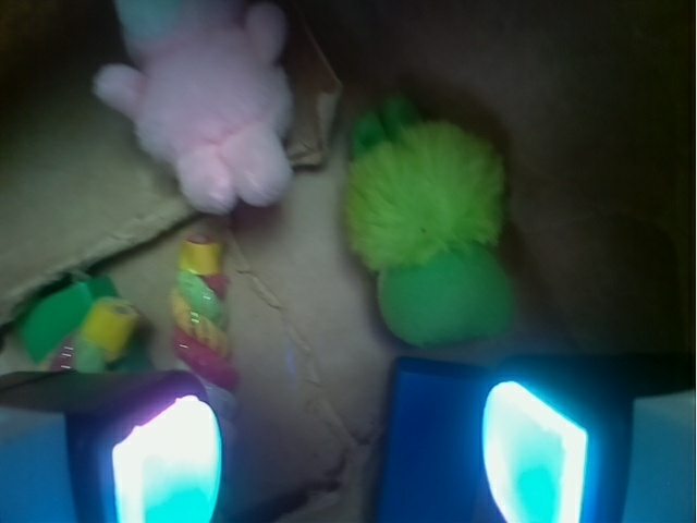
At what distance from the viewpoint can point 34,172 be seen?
123 mm

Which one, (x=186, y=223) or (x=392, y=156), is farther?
(x=186, y=223)

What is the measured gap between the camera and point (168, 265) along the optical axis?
0.13 m

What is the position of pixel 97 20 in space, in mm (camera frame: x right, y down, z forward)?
(-90, -95, 127)

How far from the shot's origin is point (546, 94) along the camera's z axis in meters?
0.10

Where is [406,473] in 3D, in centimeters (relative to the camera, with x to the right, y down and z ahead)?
(2.4, 6.7, 11.3)

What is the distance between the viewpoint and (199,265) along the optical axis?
0.12 meters

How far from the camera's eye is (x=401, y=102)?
11.7cm

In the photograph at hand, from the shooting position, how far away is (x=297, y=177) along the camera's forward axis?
134 mm

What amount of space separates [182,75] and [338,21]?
0.07 m

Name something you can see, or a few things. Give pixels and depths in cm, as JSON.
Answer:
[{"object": "blue block", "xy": [430, 447], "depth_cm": 11.3}, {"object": "smooth green ball", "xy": [447, 295], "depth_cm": 10.2}, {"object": "fuzzy green ball", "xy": [426, 195], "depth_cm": 10.1}]

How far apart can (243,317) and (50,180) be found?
3.41 inches

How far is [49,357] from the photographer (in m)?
0.10

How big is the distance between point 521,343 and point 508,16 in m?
0.11

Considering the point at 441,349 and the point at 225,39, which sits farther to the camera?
the point at 441,349

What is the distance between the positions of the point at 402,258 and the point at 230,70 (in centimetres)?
7.2

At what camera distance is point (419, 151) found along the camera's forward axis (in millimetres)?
103
